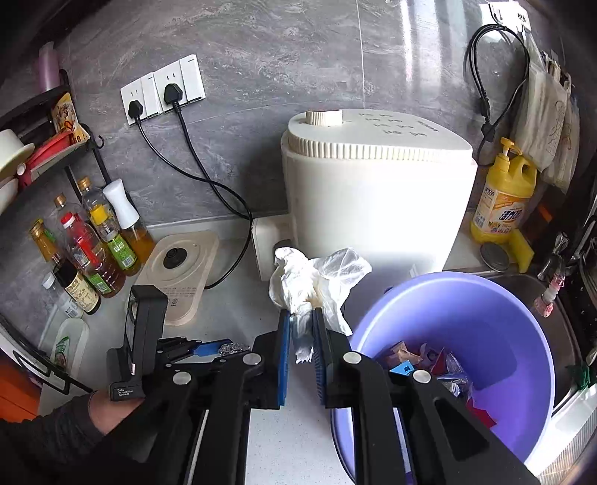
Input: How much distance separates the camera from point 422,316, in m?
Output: 0.19
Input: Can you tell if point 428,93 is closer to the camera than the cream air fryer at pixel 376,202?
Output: No.
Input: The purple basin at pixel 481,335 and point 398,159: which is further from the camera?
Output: purple basin at pixel 481,335
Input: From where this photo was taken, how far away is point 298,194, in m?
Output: 0.20
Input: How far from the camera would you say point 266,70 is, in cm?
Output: 27
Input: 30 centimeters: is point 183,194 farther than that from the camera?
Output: Yes.
